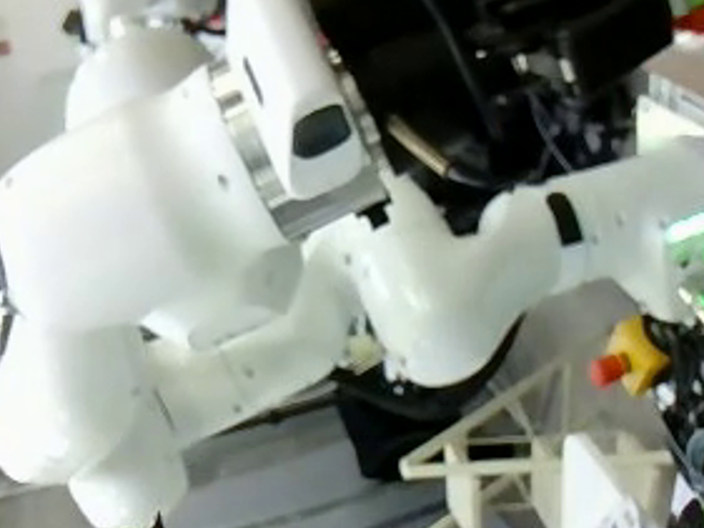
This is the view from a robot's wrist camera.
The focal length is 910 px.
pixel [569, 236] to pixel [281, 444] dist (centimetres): 350.2
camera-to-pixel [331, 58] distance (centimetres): 35.6
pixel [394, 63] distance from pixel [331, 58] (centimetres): 2.5
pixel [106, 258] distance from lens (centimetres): 37.9
